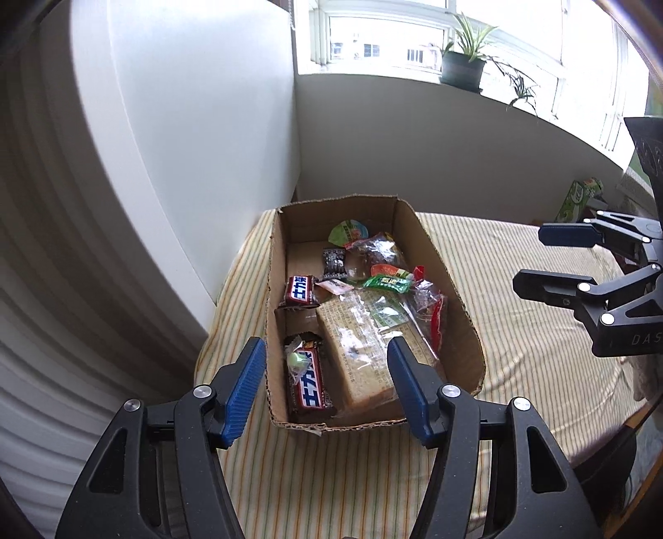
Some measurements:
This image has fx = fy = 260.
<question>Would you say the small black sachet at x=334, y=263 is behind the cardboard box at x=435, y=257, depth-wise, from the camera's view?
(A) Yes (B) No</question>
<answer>(A)</answer>
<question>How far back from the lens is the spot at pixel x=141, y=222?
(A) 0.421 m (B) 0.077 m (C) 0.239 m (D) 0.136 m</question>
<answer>(D)</answer>
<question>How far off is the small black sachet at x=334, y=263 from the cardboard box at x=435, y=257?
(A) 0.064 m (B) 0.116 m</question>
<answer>(B)</answer>
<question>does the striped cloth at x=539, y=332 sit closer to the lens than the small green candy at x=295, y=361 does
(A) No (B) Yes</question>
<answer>(A)</answer>
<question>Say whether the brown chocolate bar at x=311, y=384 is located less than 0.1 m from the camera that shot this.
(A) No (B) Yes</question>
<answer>(A)</answer>
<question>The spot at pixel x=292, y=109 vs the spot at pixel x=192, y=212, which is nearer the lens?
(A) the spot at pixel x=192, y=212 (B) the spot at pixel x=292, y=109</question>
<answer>(A)</answer>
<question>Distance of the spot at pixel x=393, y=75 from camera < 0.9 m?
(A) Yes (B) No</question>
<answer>(A)</answer>
